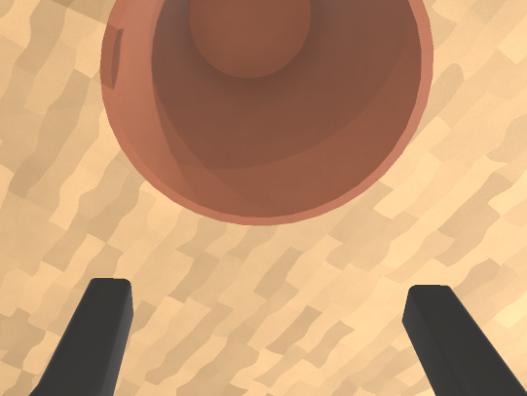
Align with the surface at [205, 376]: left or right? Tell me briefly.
I'm going with left.
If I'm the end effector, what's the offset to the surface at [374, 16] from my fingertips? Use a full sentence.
Head 3 cm to the right, 5 cm up and 7 cm forward.
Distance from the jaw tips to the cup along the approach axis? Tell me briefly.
Approx. 14 cm.
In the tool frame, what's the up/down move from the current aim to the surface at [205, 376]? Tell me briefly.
20 cm down relative to the gripper axis.
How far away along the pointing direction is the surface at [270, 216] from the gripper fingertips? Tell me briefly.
4 cm.
